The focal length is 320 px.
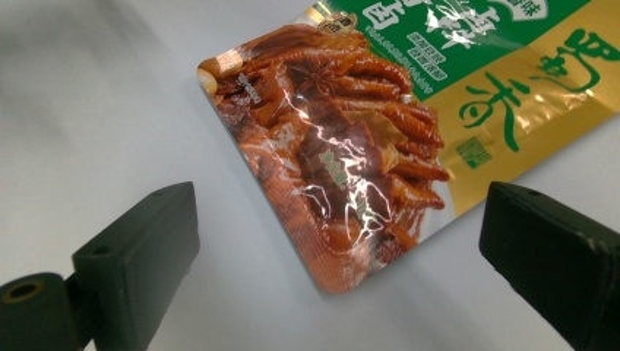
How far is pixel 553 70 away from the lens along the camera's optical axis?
17.6cm

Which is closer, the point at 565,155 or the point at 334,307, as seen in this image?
the point at 334,307

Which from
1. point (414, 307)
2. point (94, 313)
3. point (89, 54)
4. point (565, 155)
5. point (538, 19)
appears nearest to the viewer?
point (94, 313)

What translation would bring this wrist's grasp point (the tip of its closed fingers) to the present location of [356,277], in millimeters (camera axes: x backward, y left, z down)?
(-30, -12, 37)

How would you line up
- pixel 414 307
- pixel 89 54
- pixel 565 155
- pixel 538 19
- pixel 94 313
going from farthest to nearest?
pixel 89 54
pixel 538 19
pixel 565 155
pixel 414 307
pixel 94 313

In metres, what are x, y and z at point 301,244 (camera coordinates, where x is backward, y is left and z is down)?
(-0.152, 0.003, 0.033)

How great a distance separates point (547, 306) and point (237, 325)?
12.0 centimetres

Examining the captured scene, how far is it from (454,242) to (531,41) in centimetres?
13.0

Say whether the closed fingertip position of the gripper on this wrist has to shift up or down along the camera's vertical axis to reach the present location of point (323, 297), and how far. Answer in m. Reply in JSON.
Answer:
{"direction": "down", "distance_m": 0.048}

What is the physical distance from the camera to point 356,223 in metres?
0.15

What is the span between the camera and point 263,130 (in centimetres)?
17.8

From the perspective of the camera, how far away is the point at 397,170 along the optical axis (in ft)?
0.52

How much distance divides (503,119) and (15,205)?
278 millimetres

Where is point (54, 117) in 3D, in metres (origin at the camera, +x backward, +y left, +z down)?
(-0.209, 0.168, -0.039)

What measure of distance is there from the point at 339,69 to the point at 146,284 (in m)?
0.15

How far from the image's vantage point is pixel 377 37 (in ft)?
0.63

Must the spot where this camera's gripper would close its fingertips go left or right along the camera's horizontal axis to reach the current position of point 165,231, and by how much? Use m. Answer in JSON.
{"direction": "left", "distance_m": 0.043}

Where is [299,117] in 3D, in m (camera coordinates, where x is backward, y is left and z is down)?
(-0.173, 0.005, -0.032)

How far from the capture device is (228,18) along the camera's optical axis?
230mm

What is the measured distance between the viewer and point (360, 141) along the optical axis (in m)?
0.16

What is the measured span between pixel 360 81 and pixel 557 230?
132 millimetres

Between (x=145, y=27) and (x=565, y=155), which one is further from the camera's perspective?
(x=145, y=27)

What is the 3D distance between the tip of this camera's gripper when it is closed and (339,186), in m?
0.04

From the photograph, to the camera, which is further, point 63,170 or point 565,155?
point 63,170

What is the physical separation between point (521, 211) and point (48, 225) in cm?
22.1

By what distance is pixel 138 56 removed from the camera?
0.736 ft

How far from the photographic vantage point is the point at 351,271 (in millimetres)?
143
